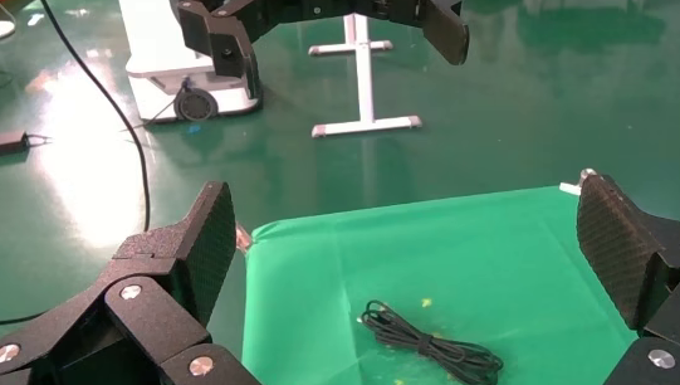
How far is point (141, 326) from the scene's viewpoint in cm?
9.2

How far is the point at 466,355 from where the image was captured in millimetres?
653

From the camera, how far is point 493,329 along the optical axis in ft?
2.268

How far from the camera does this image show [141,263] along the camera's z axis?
0.111 m

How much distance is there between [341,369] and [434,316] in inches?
5.54

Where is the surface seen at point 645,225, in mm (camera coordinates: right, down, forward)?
(67, 7, 116)

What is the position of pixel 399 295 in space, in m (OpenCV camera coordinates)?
(0.081, 0.138, 0.748)

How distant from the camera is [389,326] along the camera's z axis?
0.695 meters

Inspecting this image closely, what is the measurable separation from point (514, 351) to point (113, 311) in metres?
0.641

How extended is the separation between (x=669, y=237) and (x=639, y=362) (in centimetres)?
4.6

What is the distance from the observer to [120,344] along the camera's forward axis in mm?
99

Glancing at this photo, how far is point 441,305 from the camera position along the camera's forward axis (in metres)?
0.727

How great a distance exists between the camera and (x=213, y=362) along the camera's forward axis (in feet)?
0.274

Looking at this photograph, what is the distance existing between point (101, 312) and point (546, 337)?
2.176ft

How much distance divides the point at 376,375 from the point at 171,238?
57.2cm

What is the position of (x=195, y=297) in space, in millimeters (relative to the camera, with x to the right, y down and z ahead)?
(-30, 22, 116)

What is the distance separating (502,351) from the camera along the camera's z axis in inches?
26.09
